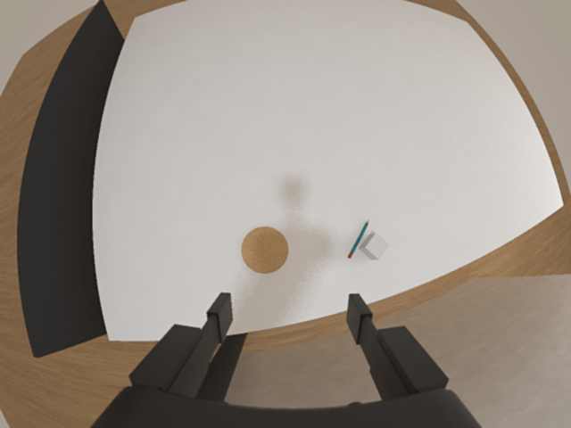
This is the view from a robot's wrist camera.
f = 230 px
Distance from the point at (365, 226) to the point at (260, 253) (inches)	8.6
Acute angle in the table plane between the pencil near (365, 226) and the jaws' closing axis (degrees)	59
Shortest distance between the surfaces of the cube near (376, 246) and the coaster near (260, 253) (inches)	5.6
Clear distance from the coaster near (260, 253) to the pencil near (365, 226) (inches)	4.6
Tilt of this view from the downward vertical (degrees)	12
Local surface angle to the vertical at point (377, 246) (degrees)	90
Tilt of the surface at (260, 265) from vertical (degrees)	90
